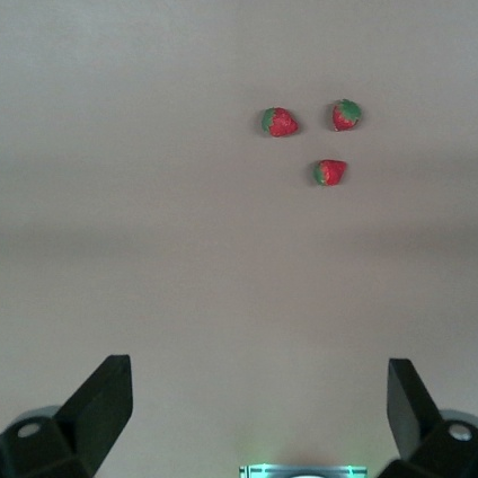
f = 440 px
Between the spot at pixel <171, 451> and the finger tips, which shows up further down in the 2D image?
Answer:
the spot at pixel <171, 451>
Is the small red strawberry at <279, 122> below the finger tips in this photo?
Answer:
no
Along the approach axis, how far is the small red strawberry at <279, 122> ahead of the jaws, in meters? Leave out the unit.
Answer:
0.333
